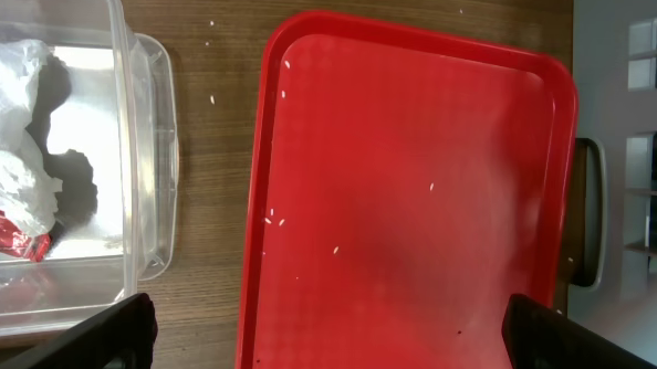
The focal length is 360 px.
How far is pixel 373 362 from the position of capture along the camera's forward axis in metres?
0.334

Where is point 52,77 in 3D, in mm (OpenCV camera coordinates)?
(-206, -80, 268)

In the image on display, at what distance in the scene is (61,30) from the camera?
262 millimetres

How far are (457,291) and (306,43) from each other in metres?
0.269

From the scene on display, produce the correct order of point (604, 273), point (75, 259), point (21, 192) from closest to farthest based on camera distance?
point (21, 192), point (75, 259), point (604, 273)

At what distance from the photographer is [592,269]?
352 millimetres

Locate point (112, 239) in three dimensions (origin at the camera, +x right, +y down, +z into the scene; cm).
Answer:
(-17.0, 4.3, 28.2)

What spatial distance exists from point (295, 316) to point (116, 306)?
25.1 cm

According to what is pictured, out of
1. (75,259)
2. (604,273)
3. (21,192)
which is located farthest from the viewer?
(604,273)

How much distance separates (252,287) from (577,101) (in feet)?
1.165

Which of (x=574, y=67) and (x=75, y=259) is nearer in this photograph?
(x=75, y=259)

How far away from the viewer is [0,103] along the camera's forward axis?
23.0 cm

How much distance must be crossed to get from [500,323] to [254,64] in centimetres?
34.1

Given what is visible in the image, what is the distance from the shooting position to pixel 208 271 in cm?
30.2

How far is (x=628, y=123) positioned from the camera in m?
0.310

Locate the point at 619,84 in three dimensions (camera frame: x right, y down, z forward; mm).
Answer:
(262, -90, 317)

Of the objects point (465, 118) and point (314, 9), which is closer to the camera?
point (314, 9)

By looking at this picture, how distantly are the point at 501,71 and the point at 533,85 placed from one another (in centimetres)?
3.9

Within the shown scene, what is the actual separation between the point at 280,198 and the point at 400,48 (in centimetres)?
17.1

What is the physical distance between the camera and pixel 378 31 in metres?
0.307

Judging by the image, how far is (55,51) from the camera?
26.7cm

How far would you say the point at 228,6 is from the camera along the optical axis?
0.959 ft

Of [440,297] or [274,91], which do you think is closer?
[274,91]
